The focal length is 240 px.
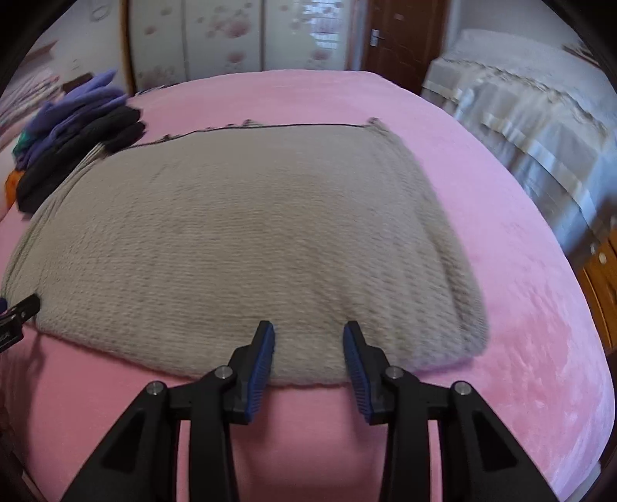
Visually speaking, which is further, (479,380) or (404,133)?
(404,133)

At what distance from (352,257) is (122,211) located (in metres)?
0.207

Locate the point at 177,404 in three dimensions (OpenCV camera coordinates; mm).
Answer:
(-44, 46, 60)

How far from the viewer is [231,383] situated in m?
0.071

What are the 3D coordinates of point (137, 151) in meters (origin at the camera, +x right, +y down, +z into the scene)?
(-0.267, -0.179, 0.261)

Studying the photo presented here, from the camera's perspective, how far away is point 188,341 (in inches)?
4.16

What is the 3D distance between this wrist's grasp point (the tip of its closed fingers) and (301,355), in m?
0.022

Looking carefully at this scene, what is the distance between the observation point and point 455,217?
19.8cm

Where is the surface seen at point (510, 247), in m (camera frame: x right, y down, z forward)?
(0.211, -0.020, 0.180)

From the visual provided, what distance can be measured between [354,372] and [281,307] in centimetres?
5.3

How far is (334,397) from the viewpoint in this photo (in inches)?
4.16

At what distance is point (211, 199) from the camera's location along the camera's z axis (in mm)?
172

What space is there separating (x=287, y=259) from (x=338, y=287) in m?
0.035

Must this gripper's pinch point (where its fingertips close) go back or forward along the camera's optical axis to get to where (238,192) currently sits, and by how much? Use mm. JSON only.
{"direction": "forward", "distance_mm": 49}

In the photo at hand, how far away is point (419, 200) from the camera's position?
18.8 centimetres

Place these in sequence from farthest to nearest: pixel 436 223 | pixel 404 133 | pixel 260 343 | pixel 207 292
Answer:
pixel 404 133 > pixel 436 223 > pixel 207 292 > pixel 260 343

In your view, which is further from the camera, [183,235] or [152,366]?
[183,235]

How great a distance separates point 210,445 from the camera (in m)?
0.044

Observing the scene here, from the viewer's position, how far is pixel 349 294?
124 millimetres

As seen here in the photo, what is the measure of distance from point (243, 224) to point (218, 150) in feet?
0.449

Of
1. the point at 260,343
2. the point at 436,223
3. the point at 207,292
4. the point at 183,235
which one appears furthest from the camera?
the point at 436,223

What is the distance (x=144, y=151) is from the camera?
0.839 ft

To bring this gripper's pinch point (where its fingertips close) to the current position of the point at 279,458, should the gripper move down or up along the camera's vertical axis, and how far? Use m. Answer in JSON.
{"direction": "down", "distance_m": 0.056}

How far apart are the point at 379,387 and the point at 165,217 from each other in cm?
18.2

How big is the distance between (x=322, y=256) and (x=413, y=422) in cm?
10.3

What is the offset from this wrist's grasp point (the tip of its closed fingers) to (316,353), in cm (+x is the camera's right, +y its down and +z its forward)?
(0.2, 0.6, -2.0)

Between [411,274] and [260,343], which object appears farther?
[411,274]
